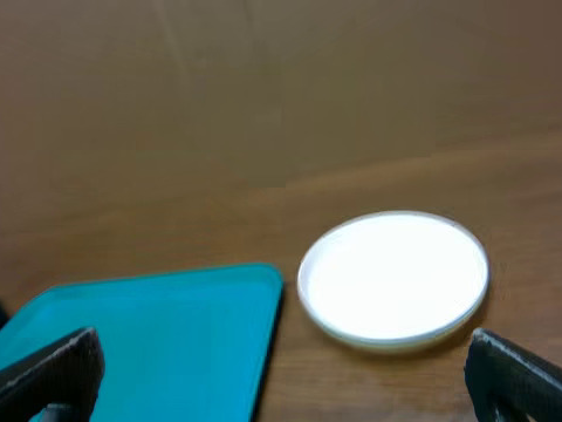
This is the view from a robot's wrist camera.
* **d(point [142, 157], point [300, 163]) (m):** 0.31
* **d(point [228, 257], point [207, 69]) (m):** 0.31
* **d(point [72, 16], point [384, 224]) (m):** 0.59
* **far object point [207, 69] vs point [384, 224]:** point [207, 69]
